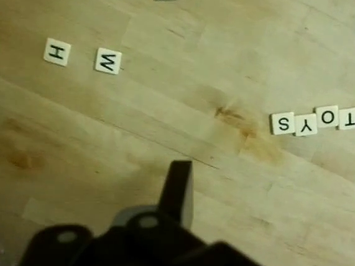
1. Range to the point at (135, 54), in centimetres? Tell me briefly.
Close to 37.6 cm.
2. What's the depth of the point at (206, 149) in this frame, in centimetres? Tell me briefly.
Maybe 39.8 cm.
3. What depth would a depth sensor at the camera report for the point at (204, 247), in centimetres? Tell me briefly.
Roughly 9.7 cm from the viewpoint.
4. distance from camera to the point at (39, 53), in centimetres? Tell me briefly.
Estimated at 38.3 cm.
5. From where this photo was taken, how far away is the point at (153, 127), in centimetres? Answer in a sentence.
It's about 39.6 cm away.
